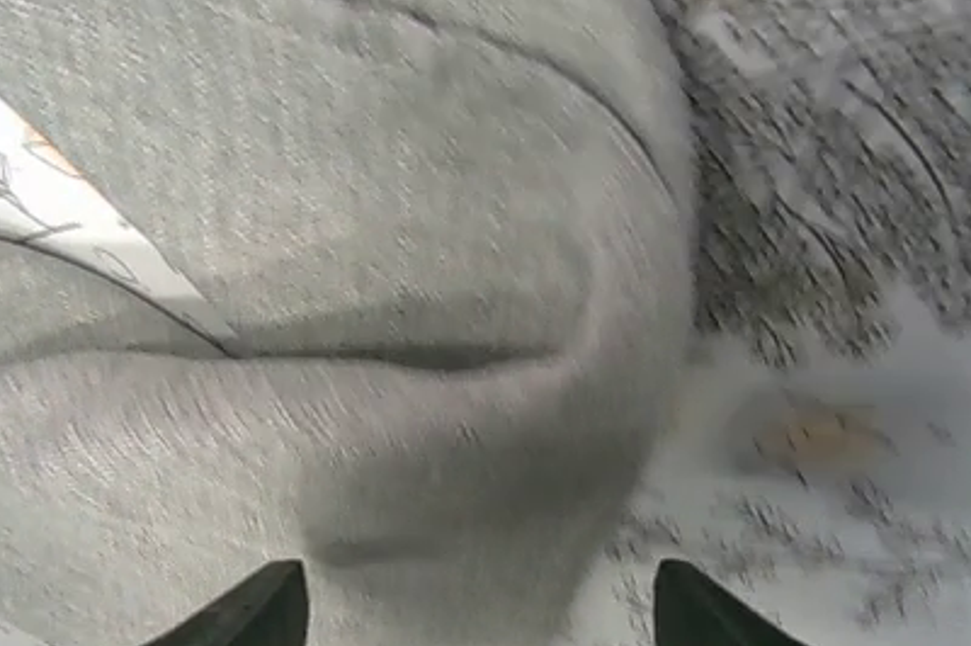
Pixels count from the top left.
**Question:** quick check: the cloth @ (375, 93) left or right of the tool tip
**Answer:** left

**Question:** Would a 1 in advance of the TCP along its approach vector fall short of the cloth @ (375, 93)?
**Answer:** Yes.

